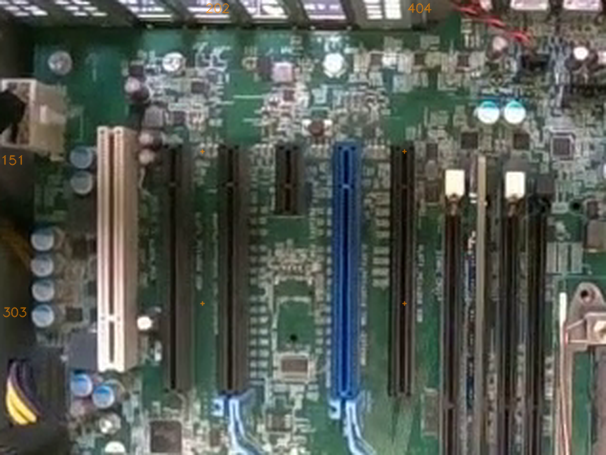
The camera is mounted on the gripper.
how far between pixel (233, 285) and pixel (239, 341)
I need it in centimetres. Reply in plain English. I get 2.1 centimetres.
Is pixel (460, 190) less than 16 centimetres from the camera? No.
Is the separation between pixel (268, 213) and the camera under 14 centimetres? No.
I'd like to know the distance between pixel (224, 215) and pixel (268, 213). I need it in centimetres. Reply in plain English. I get 1.6 centimetres.
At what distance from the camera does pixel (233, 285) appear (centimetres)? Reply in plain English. 27.4 centimetres, roughly.
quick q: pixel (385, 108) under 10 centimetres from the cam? No.
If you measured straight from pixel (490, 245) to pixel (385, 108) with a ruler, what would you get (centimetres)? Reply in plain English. Somewhere around 6.3 centimetres.
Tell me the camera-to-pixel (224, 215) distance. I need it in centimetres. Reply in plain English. Somewhere near 27.5 centimetres.
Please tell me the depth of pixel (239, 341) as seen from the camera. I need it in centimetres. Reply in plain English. Maybe 27.8 centimetres.
